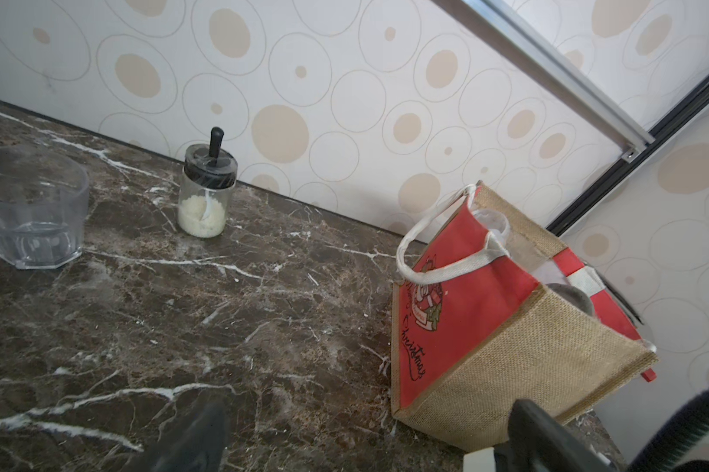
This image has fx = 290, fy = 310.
**Question:** If the white handle were reflected across the gripper in the camera view, which side of the gripper would it end up on, left or right?
**Answer:** left

**Question:** Seen from the wrist camera, if a straight sideways move brings the gripper against the white handle, which side of the white handle, right or left, stays untouched?
**Answer:** right

